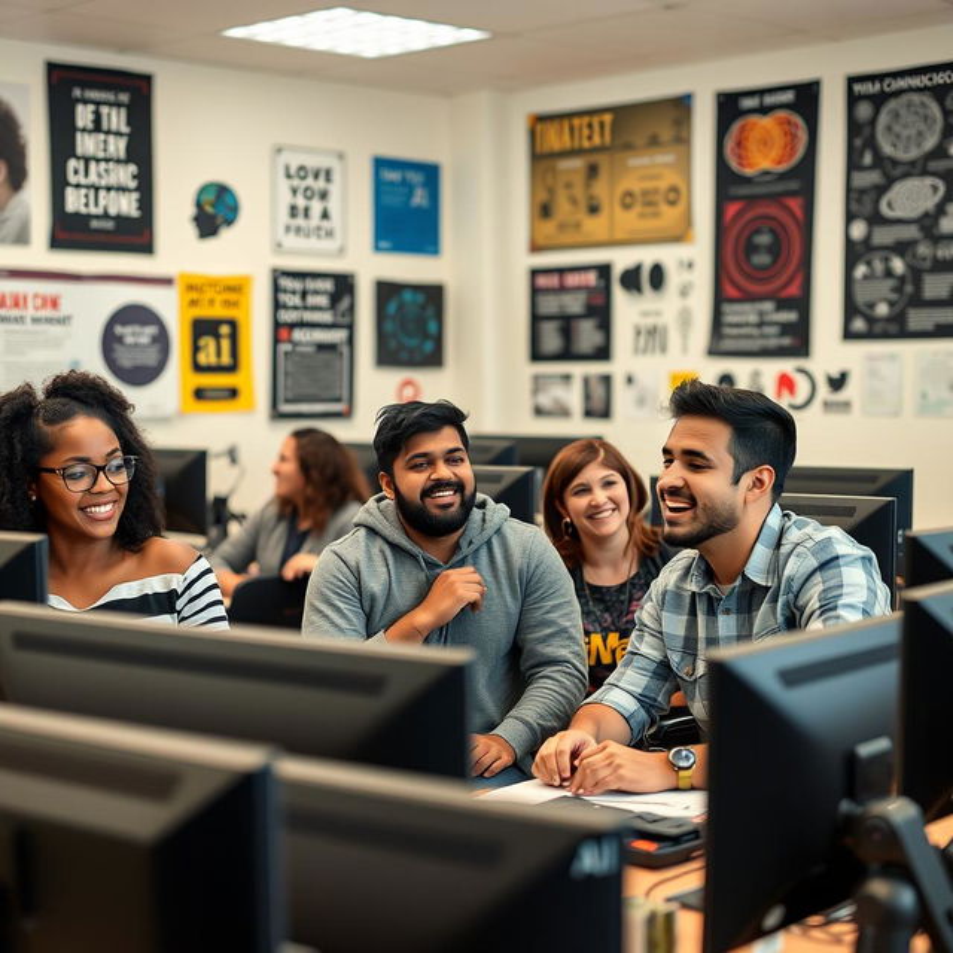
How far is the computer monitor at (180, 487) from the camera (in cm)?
502.7
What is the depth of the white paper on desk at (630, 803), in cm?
227.0
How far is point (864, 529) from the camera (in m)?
2.699
